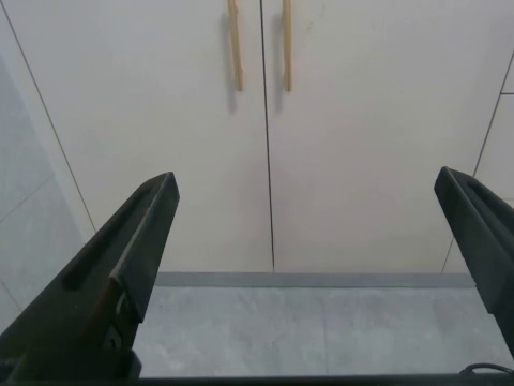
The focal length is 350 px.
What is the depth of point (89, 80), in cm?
59.6
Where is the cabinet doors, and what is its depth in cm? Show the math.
Position in the image: (262, 129)
Edges: (59, 139), (265, 130)
Apparent span = sqrt((265 - 59)^2 + (139 - 130)^2) = 206 px
Physical span: about 39.1 cm
Distance = focal length * physical span / apparent span = 350 * 39.1 / 206 = 66.4 cm
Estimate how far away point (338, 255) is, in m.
0.844
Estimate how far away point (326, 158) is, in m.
0.683
